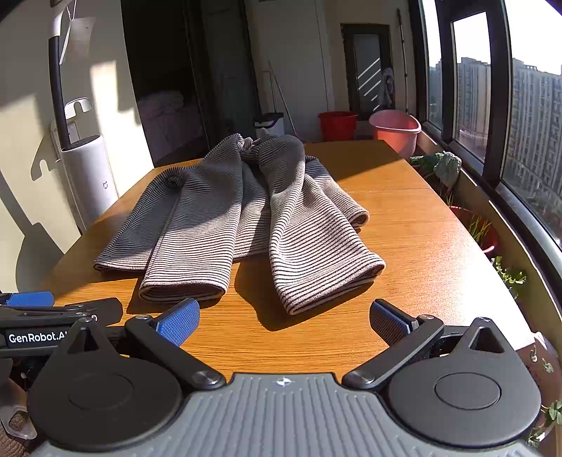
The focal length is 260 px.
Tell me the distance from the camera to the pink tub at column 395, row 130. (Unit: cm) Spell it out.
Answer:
one hundred fifty-six centimetres
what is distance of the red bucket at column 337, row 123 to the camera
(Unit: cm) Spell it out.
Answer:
one hundred eighty-eight centimetres
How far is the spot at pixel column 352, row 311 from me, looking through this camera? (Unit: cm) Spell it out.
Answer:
eighteen centimetres
